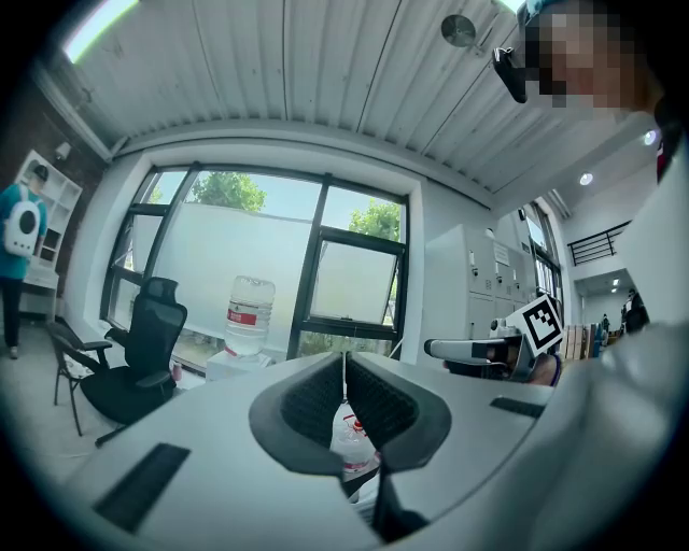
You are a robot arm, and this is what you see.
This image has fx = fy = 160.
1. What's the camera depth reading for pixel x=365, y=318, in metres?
1.66
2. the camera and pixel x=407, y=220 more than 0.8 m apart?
yes
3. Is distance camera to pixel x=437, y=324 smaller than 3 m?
yes
